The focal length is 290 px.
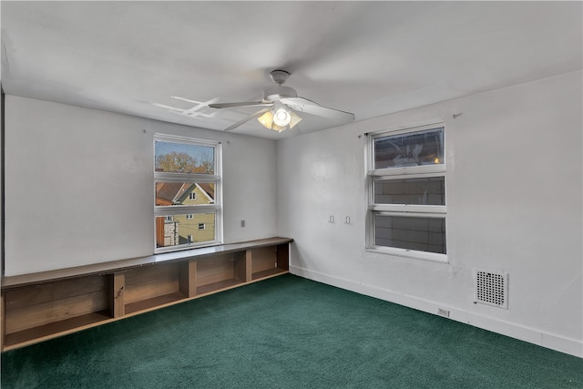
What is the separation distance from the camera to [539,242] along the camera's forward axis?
8.36 feet

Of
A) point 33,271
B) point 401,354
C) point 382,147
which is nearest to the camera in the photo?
point 401,354

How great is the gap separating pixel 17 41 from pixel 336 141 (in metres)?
3.34

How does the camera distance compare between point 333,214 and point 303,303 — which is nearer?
point 303,303

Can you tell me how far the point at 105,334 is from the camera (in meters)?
2.78

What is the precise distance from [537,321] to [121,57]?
13.0ft

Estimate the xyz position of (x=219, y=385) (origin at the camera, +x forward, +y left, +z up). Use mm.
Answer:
(2035, 500, -1337)

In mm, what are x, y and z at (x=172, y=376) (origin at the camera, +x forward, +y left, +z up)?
(2139, 873, -1338)

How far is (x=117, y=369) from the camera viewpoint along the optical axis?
88.0 inches

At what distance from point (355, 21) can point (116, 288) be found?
3306 millimetres

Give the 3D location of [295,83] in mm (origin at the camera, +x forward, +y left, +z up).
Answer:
(2541, -36, 970)

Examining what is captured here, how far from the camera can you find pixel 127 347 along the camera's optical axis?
2553mm

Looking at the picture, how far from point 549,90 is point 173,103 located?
3501 millimetres

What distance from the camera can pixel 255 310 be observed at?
131 inches

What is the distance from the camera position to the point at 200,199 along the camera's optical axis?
4.26 m

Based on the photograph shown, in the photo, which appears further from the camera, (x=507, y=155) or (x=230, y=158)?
(x=230, y=158)

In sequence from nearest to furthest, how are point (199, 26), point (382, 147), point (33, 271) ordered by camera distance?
point (199, 26) → point (33, 271) → point (382, 147)

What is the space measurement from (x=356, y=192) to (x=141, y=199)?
9.06 feet

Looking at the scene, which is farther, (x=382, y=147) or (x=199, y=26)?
(x=382, y=147)

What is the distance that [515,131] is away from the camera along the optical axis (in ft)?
8.75

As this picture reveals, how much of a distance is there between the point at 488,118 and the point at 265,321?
3.01 m

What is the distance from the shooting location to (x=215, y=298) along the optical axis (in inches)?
146

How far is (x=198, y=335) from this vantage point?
2.75 m
